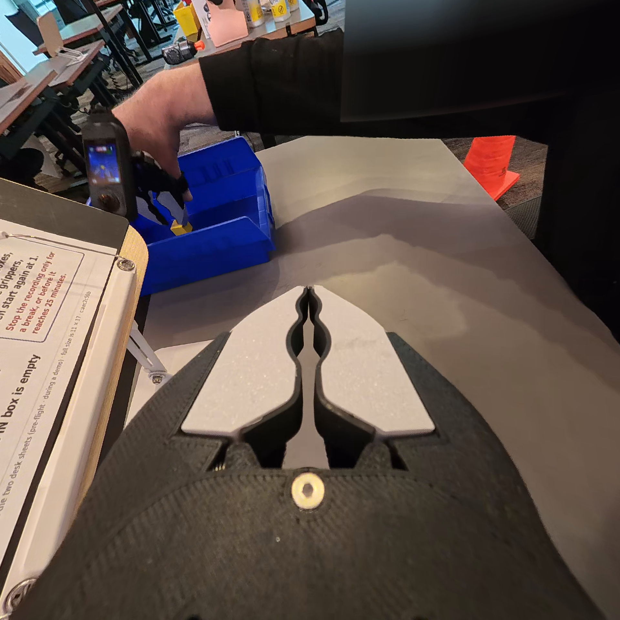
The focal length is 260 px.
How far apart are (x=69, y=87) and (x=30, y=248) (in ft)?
10.780

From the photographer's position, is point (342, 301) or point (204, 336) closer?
point (342, 301)

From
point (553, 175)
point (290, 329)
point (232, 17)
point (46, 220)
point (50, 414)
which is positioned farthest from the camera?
point (232, 17)

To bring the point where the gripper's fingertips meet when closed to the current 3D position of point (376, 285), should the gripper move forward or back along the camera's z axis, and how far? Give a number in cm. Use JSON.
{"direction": "forward", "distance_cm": 21.8}

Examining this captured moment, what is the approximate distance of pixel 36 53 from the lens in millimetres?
2579

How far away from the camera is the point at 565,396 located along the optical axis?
0.253 meters

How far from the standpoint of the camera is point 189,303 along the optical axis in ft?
1.364

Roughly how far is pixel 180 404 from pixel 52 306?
0.192 meters

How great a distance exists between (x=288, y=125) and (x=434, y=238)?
25.8 cm

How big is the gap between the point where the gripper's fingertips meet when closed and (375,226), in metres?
0.317

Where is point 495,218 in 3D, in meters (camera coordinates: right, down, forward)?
(0.267, -0.131, 0.374)

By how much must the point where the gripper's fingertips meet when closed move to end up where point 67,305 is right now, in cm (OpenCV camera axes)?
(-17.8, 0.7, 4.8)

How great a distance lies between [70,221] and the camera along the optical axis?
0.733 feet

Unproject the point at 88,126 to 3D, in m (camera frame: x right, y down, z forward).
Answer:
(-0.255, -0.211, 0.299)

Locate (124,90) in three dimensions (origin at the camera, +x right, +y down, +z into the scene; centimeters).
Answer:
(-246.3, -292.3, 346.0)

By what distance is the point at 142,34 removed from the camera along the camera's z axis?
15.516 ft

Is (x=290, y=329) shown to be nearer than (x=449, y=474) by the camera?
No

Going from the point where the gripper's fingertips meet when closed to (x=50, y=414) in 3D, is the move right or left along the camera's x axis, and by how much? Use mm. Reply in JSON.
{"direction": "left", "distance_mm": 156}

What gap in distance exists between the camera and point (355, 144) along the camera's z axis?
1.780 ft

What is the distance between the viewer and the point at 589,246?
272 millimetres

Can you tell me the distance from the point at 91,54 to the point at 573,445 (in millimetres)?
3992

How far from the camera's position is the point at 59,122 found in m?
2.283

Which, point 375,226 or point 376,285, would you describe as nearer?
point 376,285

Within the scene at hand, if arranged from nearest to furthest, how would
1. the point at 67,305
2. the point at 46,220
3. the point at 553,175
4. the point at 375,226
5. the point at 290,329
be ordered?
the point at 290,329 → the point at 67,305 → the point at 46,220 → the point at 553,175 → the point at 375,226

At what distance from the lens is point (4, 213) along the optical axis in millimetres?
199

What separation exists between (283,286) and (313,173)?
273 mm

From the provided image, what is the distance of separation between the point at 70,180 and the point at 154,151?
3474 mm
